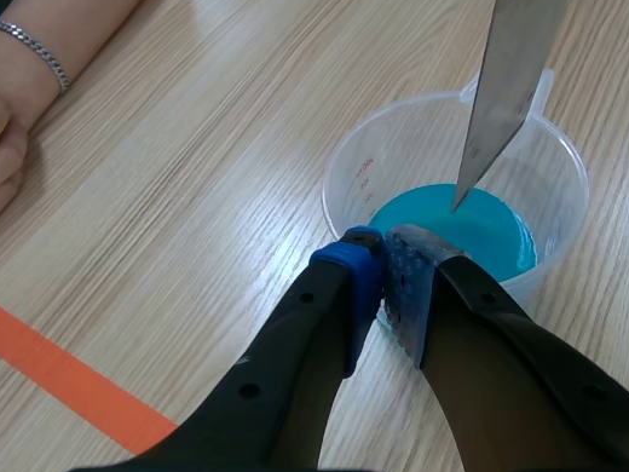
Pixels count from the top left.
For this image, is the camera closer to the liquid at pixel (482,235) or not, when compared with the surface at (334,160)?
no

What's the z-distance of the surface at (64,19) from the camera, in mm?
382 mm

Along the viewing direction, how far away is the surface at (409,435), in mm?
205 mm

